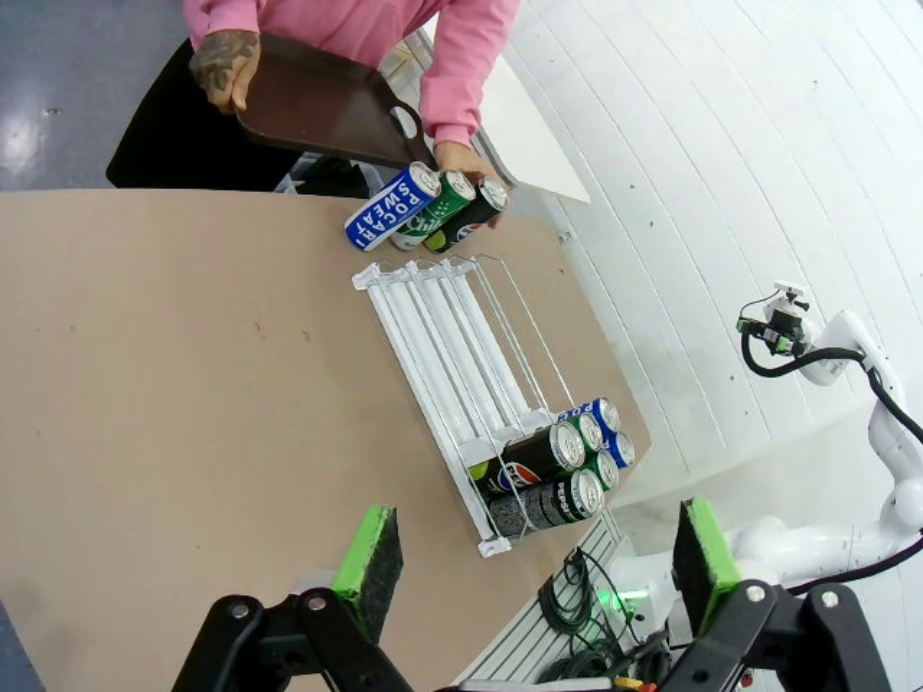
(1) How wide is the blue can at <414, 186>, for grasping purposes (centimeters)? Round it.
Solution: Approximately 5cm.
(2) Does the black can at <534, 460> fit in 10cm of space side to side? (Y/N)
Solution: Y.
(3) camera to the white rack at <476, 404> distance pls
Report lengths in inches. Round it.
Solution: Approximately 28in.
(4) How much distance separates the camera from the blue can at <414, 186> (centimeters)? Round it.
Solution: Approximately 60cm.
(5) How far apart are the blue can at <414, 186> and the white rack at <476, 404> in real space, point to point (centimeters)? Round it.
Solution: Approximately 30cm.
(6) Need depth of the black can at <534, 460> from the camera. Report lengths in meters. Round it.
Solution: Approximately 0.56m.
